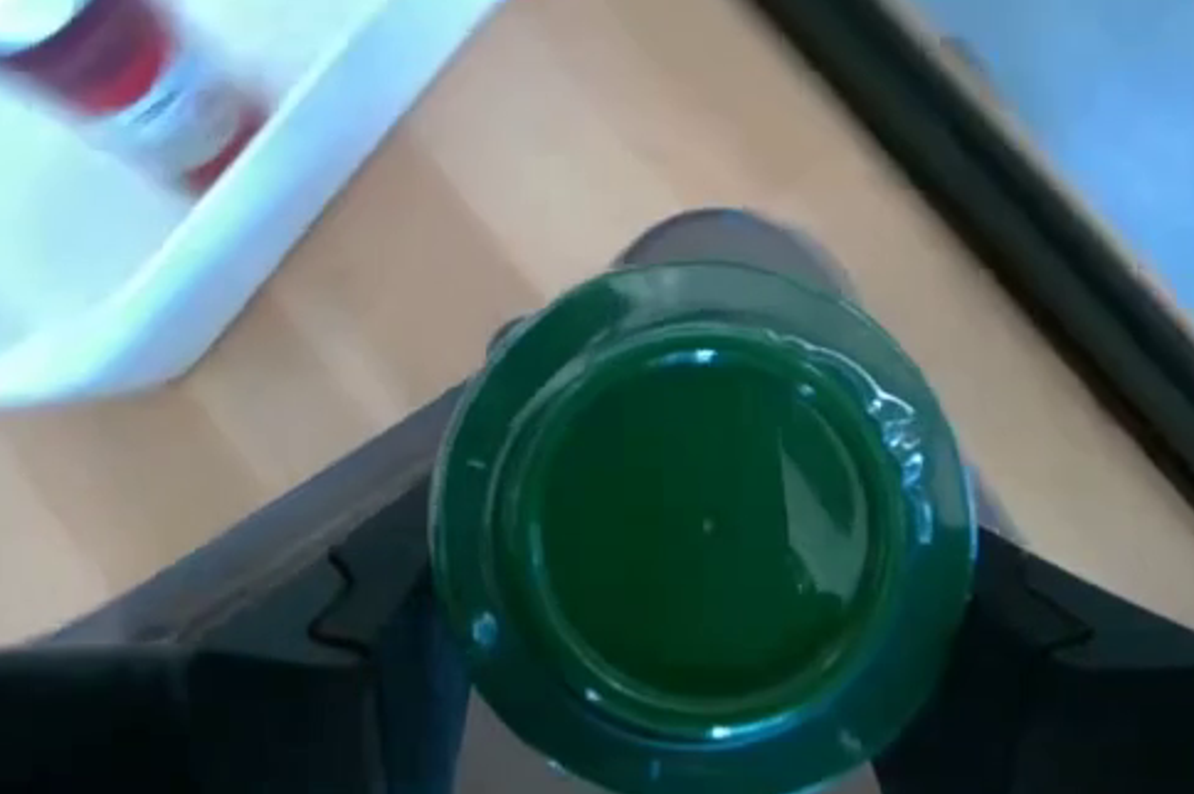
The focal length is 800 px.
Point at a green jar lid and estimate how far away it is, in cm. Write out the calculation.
Location: (701, 526)
Endpoints: (432, 531), (973, 531)
Size in the image = 973 − 432 = 541 px
True size ≈ 4.4 cm
Distance from the camera = focal length × true size / size in the image = 800 × 4.4 / 541 = 6.5 cm
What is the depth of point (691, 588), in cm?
6.2
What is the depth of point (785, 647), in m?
0.06
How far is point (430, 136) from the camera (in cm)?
22.9
